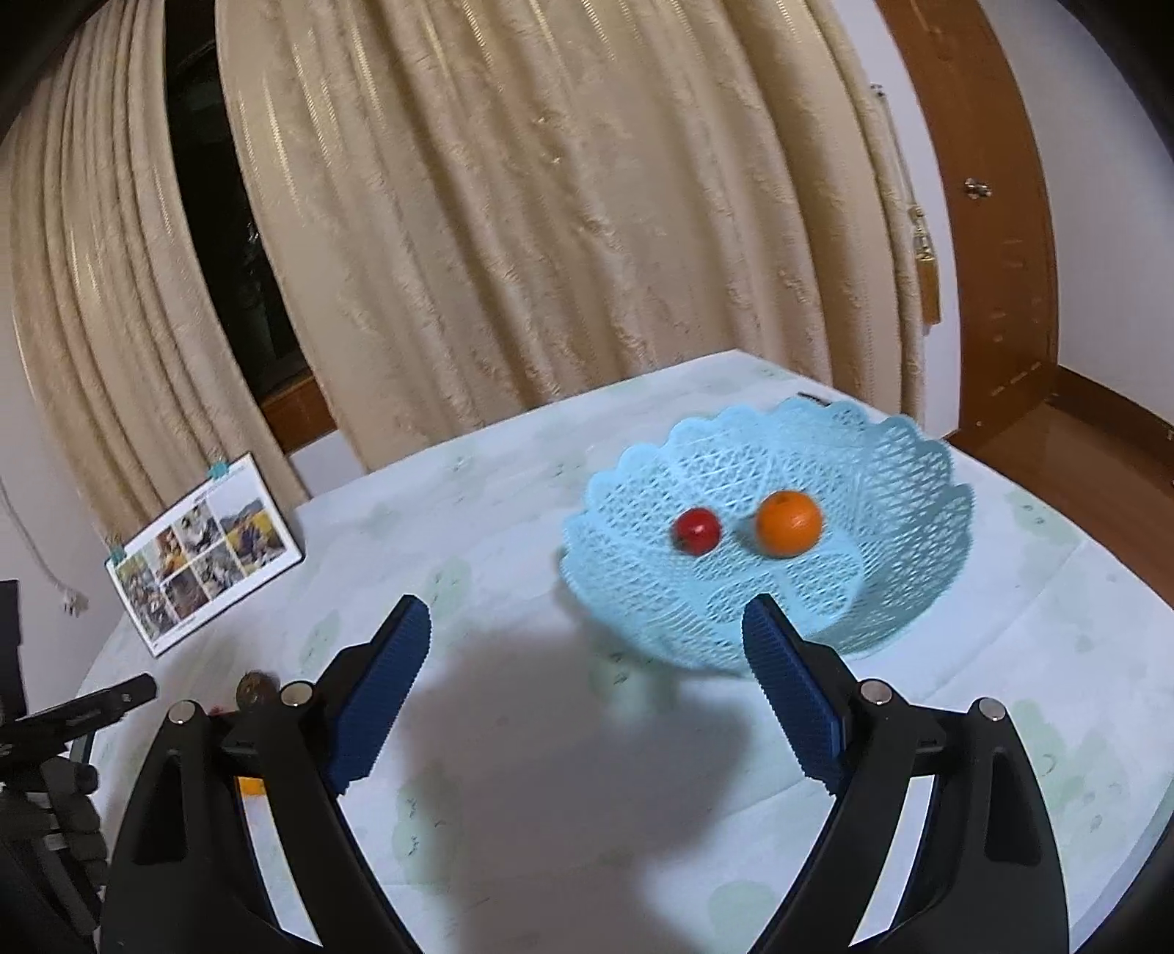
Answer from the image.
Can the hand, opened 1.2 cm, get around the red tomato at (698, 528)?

No.

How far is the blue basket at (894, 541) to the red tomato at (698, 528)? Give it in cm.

~11.6 cm.

